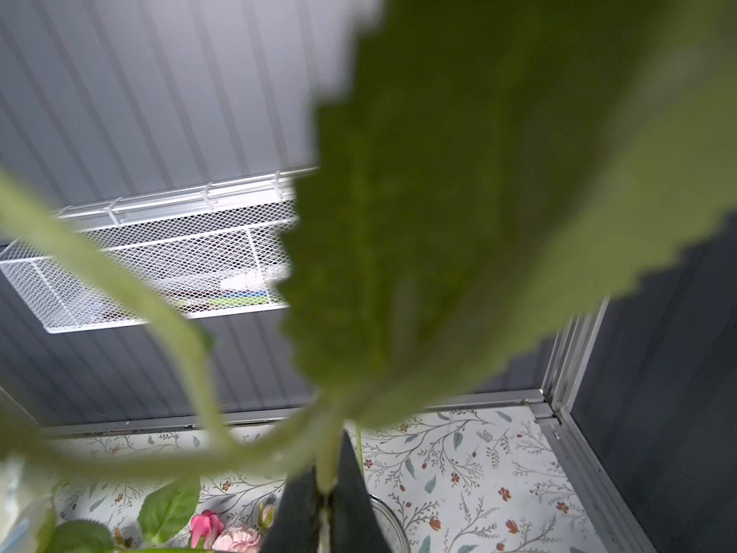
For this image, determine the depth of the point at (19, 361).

54 cm.

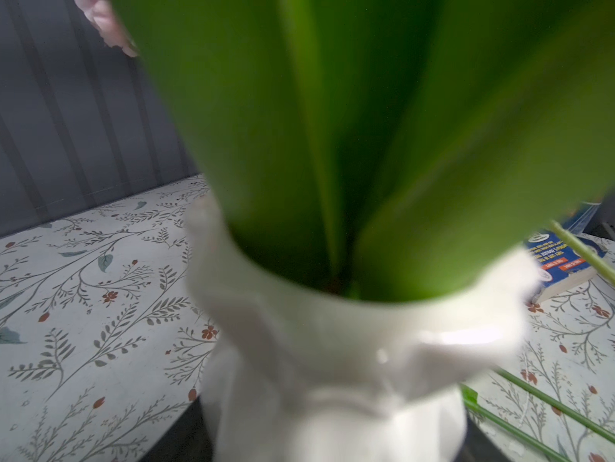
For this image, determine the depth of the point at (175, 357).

21 cm.

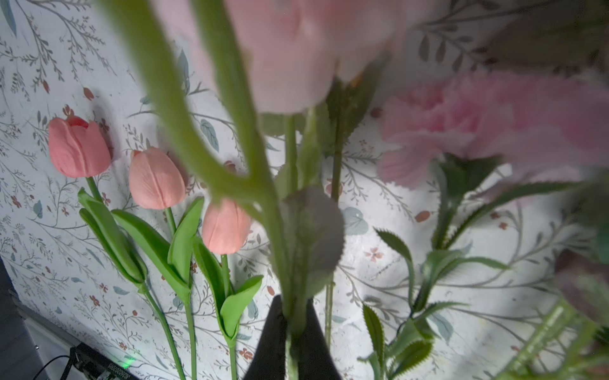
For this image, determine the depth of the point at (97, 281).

28 cm.

